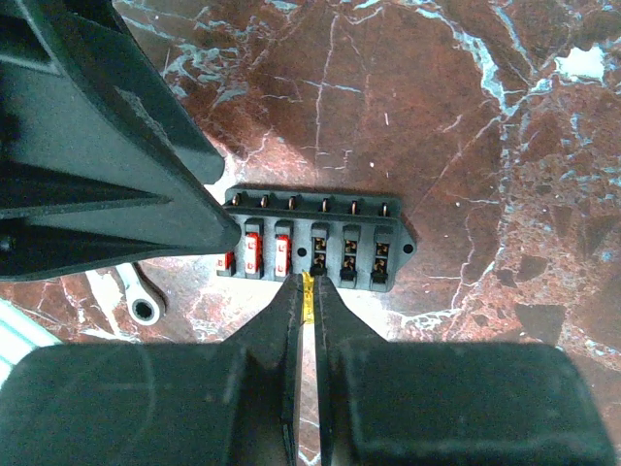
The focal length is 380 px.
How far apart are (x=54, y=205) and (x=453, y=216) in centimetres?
17.1

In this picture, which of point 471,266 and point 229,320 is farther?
point 229,320

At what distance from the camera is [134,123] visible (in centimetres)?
10.5

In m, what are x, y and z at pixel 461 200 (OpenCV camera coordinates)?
(0.076, -0.018, 0.194)

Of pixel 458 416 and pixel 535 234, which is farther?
pixel 535 234

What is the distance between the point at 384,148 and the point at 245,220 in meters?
0.079

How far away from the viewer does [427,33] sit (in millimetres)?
175

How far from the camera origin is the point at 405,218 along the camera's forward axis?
20.2 cm

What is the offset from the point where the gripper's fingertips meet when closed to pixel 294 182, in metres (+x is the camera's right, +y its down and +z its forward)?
(-0.004, -0.047, 0.057)

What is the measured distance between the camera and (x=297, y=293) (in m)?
0.119

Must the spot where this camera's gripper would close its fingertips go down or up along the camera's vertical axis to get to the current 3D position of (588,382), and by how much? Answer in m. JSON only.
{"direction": "down", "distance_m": 0.064}

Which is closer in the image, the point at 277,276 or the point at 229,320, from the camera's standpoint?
the point at 277,276

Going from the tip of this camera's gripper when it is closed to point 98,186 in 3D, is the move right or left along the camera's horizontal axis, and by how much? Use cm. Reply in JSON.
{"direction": "left", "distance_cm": 5.9}

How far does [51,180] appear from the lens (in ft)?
0.349

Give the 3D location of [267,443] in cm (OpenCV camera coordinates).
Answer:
(-0.7, 3.0, 5.4)

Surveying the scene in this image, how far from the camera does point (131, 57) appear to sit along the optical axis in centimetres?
13.9

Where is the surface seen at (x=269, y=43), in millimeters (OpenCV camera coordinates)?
(-22, -95, 187)

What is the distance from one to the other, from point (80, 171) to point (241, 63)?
11.3 centimetres

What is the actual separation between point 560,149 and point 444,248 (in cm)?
7.1

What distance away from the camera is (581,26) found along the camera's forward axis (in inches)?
6.48

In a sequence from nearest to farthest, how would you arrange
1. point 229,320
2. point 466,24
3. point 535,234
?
point 466,24, point 535,234, point 229,320

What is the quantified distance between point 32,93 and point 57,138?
1.2 cm

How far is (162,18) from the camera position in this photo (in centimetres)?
19.2

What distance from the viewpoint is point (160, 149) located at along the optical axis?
11.4cm

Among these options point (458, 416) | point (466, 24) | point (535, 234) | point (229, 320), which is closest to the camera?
point (458, 416)

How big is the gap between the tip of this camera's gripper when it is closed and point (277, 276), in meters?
0.047

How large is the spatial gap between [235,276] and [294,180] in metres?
0.060
